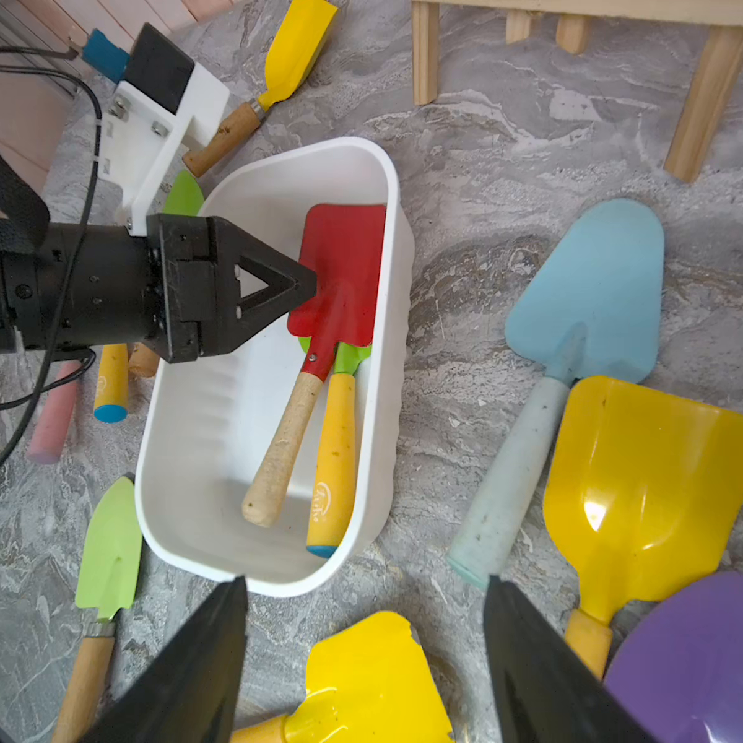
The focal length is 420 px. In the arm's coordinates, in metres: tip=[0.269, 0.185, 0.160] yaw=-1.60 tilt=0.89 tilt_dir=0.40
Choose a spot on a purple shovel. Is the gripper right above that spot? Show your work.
Purple shovel: pixel (708, 677)
Spot straight below the gripper: (482, 562)
Gap right in the image ≈ 0.081 m
Gap up in the image ≈ -0.038 m
Image right, in the arm's axes = (cos(yaw), sin(yaw)) = (cos(-1.60), sin(-1.60)) = (-0.029, -1.000)
Image up, in the arm's axes = (-sin(yaw), cos(yaw)) = (1.000, -0.029)
Move = gap right · image right + gap up · image up = 0.081 · (-0.029, -1.000) + (-0.038) · (1.000, -0.029) = (-0.040, -0.080) m
Target = tip + move = (0.269, 0.185) + (-0.040, -0.080) = (0.229, 0.105) m
Length of the move = √((-0.040)² + (-0.080)²) = 0.089 m
Lined up (within 0.02 m)? 0.089 ≥ 0.02, so no
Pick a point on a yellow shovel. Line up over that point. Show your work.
Yellow shovel: pixel (654, 468)
Spot straight below the gripper: (482, 562)
Gap right in the image ≈ 0.076 m
Gap up in the image ≈ 0.039 m
Image right, in the arm's axes = (cos(yaw), sin(yaw)) = (cos(-1.60), sin(-1.60)) = (-0.029, -1.000)
Image up, in the arm's axes = (-sin(yaw), cos(yaw)) = (1.000, -0.029)
Move = gap right · image right + gap up · image up = 0.076 · (-0.029, -1.000) + 0.039 · (1.000, -0.029) = (0.037, -0.077) m
Target = tip + move = (0.269, 0.185) + (0.037, -0.077) = (0.306, 0.108) m
Length of the move = √(0.037² + (-0.077)²) = 0.085 m
Already lined up (within 0.02 m)? 0.085 ≥ 0.02, so no
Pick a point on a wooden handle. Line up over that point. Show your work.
Wooden handle: pixel (266, 491)
Spot straight below the gripper: (482, 562)
Gap right in the image ≈ -0.118 m
Gap up in the image ≈ 0.031 m
Image right, in the arm's axes = (cos(yaw), sin(yaw)) = (cos(-1.60), sin(-1.60)) = (-0.029, -1.000)
Image up, in the arm's axes = (-sin(yaw), cos(yaw)) = (1.000, -0.029)
Move = gap right · image right + gap up · image up = -0.118 · (-0.029, -1.000) + 0.031 · (1.000, -0.029) = (0.034, 0.117) m
Target = tip + move = (0.269, 0.185) + (0.034, 0.117) = (0.303, 0.302) m
Length of the move = √(0.034² + 0.117²) = 0.122 m
Already lined up (within 0.02 m)? 0.122 ≥ 0.02, so no
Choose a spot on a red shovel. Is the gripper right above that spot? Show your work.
Red shovel: pixel (345, 230)
Spot straight below the gripper: (482, 562)
Gap right in the image ≈ -0.079 m
Gap up in the image ≈ 0.191 m
Image right, in the arm's axes = (cos(yaw), sin(yaw)) = (cos(-1.60), sin(-1.60)) = (-0.029, -1.000)
Image up, in the arm's axes = (-sin(yaw), cos(yaw)) = (1.000, -0.029)
Move = gap right · image right + gap up · image up = -0.079 · (-0.029, -1.000) + 0.191 · (1.000, -0.029) = (0.193, 0.073) m
Target = tip + move = (0.269, 0.185) + (0.193, 0.073) = (0.462, 0.258) m
Length of the move = √(0.193² + 0.073²) = 0.206 m
Lined up (within 0.02 m)? 0.206 ≥ 0.02, so no
